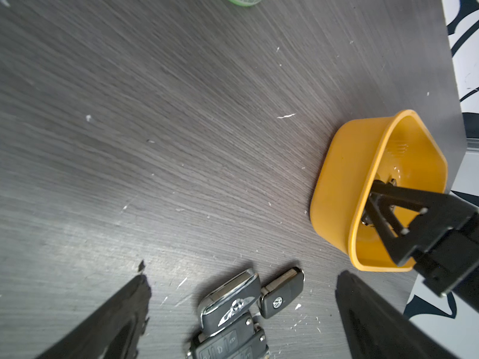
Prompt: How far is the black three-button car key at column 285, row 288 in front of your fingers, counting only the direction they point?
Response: To be level with the black three-button car key at column 285, row 288, the gripper must still advance 3.4 in.

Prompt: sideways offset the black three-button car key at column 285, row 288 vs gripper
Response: In the left-right direction, the black three-button car key at column 285, row 288 is displaced from the claw by 2.0 in right.

